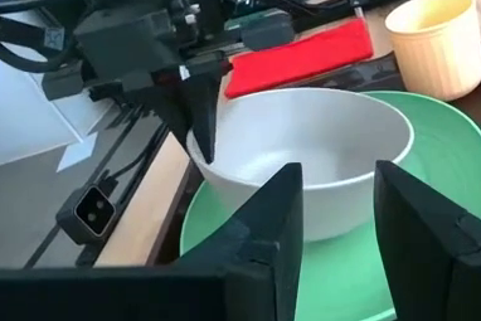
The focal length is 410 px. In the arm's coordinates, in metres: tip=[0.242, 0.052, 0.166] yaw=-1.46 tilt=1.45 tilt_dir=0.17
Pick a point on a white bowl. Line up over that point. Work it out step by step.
White bowl: pixel (333, 130)
Going straight down, the gripper lands: below the picture
Error right in the picture ~ -0.028 m
Error up in the picture ~ 0.235 m
Picture right, in the arm's axes = (cos(yaw), sin(yaw)) = (cos(-1.46), sin(-1.46)) = (0.111, -0.994)
Picture up, in the arm's axes = (-sin(yaw), cos(yaw)) = (0.994, 0.111)
Move = error right * picture right + error up * picture up = -0.028 * (0.111, -0.994) + 0.235 * (0.994, 0.111) = (0.230, 0.054) m
Goal = tip + move = (0.242, 0.052) + (0.230, 0.054) = (0.472, 0.106) m
Length of the move = sqrt(0.230**2 + 0.054**2) = 0.236 m
Lined up before moving (within 0.02 m)? 0.236 >= 0.02, so no
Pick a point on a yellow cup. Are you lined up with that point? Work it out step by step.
Yellow cup: pixel (442, 67)
Going straight down, the gripper lands: below the picture
Error right in the picture ~ 0.087 m
Error up in the picture ~ 0.275 m
Picture right, in the arm's axes = (cos(yaw), sin(yaw)) = (cos(-1.46), sin(-1.46)) = (0.111, -0.994)
Picture up, in the arm's axes = (-sin(yaw), cos(yaw)) = (0.994, 0.111)
Move = error right * picture right + error up * picture up = 0.087 * (0.111, -0.994) + 0.275 * (0.994, 0.111) = (0.283, -0.056) m
Goal = tip + move = (0.242, 0.052) + (0.283, -0.056) = (0.525, -0.004) m
Length of the move = sqrt(0.283**2 + (-0.056)**2) = 0.288 m
Lined up (within 0.02 m)? 0.288 >= 0.02, so no
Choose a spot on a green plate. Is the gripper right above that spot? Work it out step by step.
Green plate: pixel (344, 295)
Going straight down, the gripper lands: below the picture
Error right in the picture ~ -0.046 m
Error up in the picture ~ 0.095 m
Picture right, in the arm's axes = (cos(yaw), sin(yaw)) = (cos(-1.46), sin(-1.46)) = (0.111, -0.994)
Picture up, in the arm's axes = (-sin(yaw), cos(yaw)) = (0.994, 0.111)
Move = error right * picture right + error up * picture up = -0.046 * (0.111, -0.994) + 0.095 * (0.994, 0.111) = (0.089, 0.056) m
Goal = tip + move = (0.242, 0.052) + (0.089, 0.056) = (0.331, 0.108) m
Length of the move = sqrt(0.089**2 + 0.056**2) = 0.105 m
Lined up (within 0.02 m)? 0.105 >= 0.02, so no
